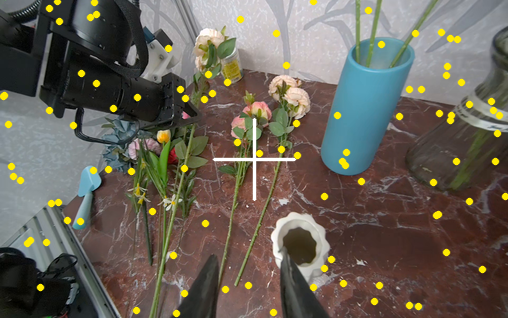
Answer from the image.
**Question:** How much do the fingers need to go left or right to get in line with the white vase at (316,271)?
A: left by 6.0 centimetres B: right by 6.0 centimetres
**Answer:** B

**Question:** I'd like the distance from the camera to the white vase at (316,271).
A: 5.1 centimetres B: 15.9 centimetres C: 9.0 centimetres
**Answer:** B

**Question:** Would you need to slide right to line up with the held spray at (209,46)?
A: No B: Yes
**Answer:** A

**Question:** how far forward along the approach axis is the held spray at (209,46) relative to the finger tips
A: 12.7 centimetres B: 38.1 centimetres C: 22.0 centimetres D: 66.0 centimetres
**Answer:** B

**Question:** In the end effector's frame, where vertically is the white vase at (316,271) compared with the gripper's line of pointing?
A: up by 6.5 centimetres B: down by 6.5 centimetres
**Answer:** B

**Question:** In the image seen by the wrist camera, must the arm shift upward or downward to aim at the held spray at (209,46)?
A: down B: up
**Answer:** B

